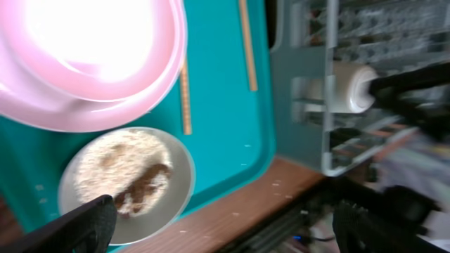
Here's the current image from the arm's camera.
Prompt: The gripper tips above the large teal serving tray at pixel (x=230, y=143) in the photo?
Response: No

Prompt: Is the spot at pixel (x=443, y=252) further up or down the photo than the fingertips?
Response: Down

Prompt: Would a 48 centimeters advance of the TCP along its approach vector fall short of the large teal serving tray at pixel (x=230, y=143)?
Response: No

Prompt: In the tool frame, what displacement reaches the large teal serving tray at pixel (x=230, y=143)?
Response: Right: 0.6 centimeters, down: 8.9 centimeters, forward: 20.7 centimeters

